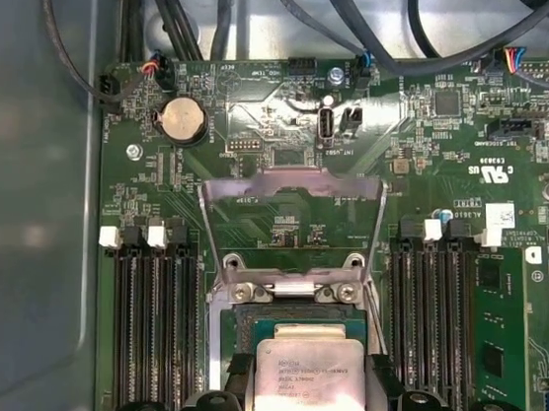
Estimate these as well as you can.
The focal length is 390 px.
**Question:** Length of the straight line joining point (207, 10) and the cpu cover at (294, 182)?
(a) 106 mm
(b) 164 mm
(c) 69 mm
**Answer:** a

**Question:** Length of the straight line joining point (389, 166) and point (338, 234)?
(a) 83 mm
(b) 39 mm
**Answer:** b

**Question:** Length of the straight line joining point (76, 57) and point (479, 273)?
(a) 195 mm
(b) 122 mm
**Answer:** a

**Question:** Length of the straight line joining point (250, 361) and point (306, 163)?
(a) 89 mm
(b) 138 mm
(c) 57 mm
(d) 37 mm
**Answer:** a

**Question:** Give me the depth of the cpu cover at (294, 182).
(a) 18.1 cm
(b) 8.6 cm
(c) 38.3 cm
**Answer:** a

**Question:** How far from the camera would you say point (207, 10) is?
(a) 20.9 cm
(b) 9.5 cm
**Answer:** a

